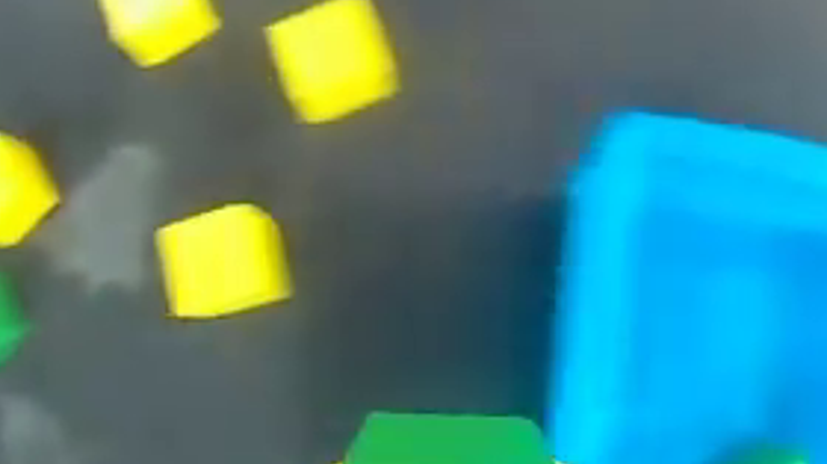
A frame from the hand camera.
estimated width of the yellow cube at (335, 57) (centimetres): 3.7
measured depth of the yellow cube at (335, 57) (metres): 0.194
